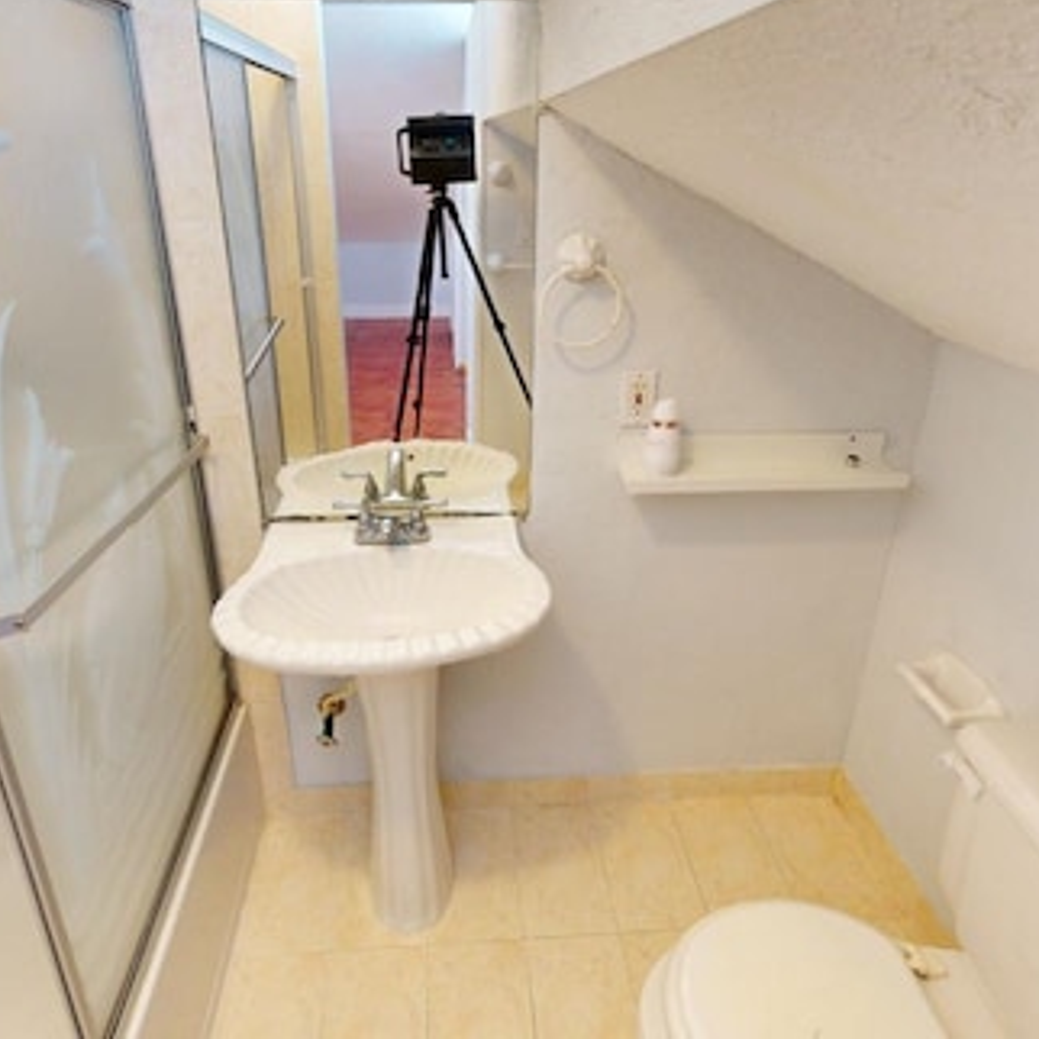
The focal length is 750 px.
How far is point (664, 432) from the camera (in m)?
1.399
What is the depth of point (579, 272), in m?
1.327
